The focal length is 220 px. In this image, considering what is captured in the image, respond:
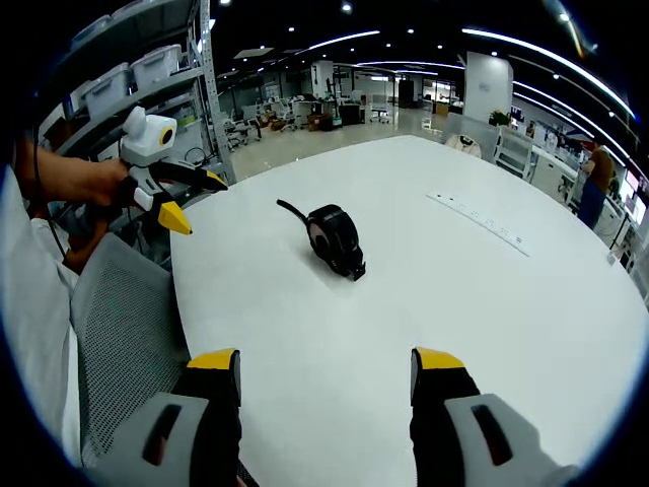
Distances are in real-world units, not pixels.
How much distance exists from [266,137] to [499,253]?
5.00m

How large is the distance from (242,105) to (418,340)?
6402 millimetres

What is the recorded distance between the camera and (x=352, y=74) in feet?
15.05

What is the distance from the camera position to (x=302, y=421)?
0.17 meters

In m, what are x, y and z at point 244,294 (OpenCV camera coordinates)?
(-0.126, 0.067, 0.302)

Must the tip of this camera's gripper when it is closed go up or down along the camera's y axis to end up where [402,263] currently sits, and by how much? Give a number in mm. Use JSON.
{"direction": "up", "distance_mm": 41}

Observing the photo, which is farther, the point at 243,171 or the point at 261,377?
the point at 243,171

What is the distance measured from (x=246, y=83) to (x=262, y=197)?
242.58 inches

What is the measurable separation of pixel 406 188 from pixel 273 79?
6.38 metres

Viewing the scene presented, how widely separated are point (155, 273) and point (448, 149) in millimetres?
1146

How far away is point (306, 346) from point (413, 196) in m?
0.41

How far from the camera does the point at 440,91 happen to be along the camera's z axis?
14.179 feet

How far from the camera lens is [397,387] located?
0.19 m

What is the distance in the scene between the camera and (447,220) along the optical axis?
40.4 centimetres

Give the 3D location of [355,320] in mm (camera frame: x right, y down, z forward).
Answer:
(34, 89, 263)

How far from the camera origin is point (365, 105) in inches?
180.51

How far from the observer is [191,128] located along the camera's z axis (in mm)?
865

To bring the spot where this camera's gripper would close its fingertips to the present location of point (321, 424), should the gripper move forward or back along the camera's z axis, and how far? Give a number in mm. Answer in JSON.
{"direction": "forward", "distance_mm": 44}

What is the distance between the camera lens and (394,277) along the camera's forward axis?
30.8cm

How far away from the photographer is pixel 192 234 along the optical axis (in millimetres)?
432

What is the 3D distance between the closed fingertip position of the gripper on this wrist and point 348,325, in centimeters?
13.8

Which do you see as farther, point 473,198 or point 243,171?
point 243,171

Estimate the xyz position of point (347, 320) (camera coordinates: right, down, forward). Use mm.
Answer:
(24, 89, 263)

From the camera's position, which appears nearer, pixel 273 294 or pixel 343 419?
pixel 343 419

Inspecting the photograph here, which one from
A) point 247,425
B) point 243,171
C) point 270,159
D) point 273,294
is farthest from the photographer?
point 270,159

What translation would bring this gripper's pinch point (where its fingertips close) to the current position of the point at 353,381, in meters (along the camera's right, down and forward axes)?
(0.024, 0.083, 0.079)

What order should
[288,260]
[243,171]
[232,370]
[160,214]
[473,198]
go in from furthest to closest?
[243,171]
[473,198]
[288,260]
[160,214]
[232,370]
